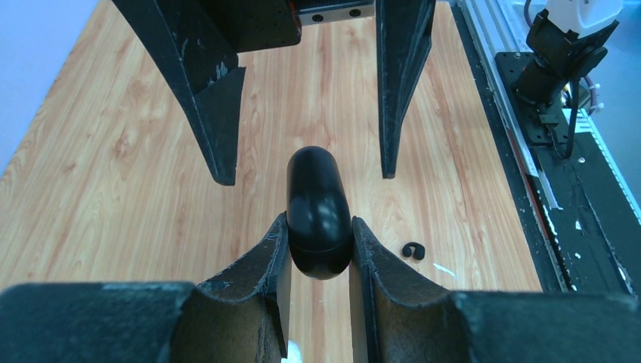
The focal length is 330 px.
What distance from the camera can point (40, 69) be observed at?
51.1 cm

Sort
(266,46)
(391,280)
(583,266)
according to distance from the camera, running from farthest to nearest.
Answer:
(583,266) → (266,46) → (391,280)

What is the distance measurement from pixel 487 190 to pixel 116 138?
1.774ft

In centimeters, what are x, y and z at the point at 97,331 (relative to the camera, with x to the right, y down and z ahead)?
(-2.3, 1.5, 3.2)

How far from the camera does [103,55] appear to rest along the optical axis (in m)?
0.568

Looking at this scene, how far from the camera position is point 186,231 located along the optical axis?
413mm

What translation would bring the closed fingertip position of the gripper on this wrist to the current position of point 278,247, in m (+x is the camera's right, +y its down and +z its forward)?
(-0.014, 0.003, -0.046)

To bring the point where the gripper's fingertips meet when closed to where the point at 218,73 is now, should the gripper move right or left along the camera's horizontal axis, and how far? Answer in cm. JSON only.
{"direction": "left", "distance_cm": 5.2}

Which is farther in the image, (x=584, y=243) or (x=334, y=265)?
(x=584, y=243)

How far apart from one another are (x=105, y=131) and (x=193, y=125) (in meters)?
0.441

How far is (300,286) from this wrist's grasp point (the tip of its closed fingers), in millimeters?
255

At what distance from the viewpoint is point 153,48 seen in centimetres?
13.1

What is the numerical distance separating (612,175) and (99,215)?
70.5cm

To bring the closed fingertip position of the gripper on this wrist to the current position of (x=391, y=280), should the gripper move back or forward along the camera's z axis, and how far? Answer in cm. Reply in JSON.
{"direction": "back", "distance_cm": 6.9}

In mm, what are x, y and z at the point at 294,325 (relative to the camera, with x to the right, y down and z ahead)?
(-36, 156, 361)

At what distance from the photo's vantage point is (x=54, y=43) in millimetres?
538

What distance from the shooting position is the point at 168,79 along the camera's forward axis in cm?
13.7

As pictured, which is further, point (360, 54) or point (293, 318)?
point (360, 54)

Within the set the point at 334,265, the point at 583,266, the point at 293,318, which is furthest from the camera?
the point at 583,266

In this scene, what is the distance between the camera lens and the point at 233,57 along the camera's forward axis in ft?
0.582

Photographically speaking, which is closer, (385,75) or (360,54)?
(385,75)

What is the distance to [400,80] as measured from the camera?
0.125 m

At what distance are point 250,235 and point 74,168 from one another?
0.277 metres

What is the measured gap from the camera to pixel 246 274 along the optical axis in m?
0.082

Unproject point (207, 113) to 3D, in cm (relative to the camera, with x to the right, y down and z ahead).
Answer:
(-5.3, -3.2, 14.6)

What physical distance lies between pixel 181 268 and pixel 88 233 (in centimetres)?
13.4

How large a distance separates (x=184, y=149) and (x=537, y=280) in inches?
19.59
